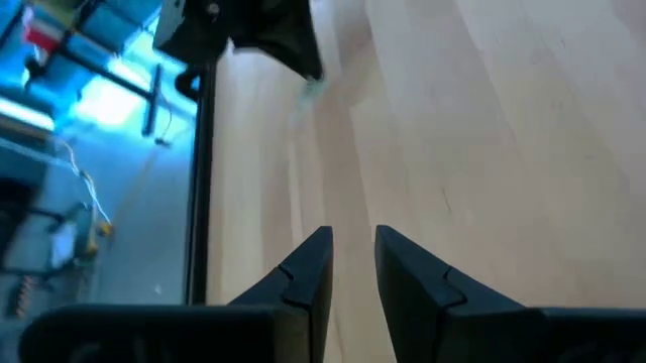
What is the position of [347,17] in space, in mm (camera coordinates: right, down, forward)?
(29, -225, 438)

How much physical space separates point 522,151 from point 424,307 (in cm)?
24.0

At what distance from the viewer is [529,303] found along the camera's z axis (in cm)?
22.4

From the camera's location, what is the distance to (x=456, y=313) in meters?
0.06

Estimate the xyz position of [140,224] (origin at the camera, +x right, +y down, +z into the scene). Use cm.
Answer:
(-129.1, 27.7, 226.3)

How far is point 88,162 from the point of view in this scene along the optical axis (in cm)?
328.8

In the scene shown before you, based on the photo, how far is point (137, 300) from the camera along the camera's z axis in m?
1.98

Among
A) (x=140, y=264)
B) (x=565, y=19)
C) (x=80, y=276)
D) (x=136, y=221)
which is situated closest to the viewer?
(x=565, y=19)

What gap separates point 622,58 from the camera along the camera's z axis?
23.9cm

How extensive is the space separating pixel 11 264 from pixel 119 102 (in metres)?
1.83

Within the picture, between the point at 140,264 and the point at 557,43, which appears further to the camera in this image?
the point at 140,264

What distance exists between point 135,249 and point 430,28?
2.40 metres

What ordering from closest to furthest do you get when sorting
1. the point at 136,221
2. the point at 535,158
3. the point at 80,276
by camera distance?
the point at 535,158 → the point at 136,221 → the point at 80,276

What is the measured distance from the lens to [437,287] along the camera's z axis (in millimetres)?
67

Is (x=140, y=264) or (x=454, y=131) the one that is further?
(x=140, y=264)

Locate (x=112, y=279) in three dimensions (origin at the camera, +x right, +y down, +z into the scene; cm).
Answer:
(-148.4, 66.3, 225.0)

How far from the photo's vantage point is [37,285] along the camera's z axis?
2.88 m

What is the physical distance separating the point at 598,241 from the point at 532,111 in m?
0.11

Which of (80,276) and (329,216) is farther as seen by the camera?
(80,276)

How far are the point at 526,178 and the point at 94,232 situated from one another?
10.332 feet

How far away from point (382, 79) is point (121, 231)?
102.99 inches

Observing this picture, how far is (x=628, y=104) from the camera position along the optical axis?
22.8cm

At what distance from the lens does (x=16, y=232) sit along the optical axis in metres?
3.11
